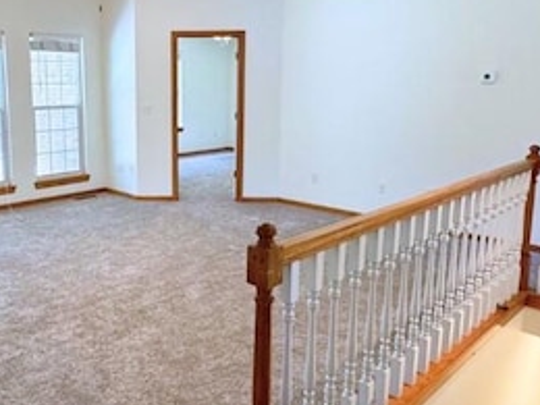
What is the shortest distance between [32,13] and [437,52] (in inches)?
164

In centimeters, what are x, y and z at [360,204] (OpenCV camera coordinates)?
(84, 0, 599)

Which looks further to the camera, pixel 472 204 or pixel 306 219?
pixel 306 219

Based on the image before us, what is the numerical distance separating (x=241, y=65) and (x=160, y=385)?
432 cm

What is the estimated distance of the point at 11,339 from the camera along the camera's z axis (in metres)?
2.98

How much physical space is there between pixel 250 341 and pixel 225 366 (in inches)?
12.0

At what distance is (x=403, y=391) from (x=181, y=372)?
1045 millimetres

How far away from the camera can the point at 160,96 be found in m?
6.31

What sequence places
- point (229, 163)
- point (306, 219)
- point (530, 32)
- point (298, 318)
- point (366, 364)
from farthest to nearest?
point (229, 163), point (306, 219), point (530, 32), point (298, 318), point (366, 364)

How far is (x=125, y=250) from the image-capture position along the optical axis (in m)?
4.65

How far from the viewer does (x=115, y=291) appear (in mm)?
3752

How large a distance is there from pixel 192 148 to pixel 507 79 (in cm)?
669

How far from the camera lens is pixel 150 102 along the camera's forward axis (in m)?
6.29

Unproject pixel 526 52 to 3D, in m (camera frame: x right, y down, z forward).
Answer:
(1.94, -1.20, 4.80)

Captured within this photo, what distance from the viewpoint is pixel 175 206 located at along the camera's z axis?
6.24m

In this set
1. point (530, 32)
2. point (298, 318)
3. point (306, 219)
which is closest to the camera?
point (298, 318)

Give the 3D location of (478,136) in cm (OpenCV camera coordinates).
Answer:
(170, -59, 516)

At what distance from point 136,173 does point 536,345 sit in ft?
13.9

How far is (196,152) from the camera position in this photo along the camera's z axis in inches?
419

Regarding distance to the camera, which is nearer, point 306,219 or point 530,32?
point 530,32

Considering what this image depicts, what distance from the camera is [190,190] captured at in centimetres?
718

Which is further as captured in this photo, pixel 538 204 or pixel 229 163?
pixel 229 163

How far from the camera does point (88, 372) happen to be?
2735mm
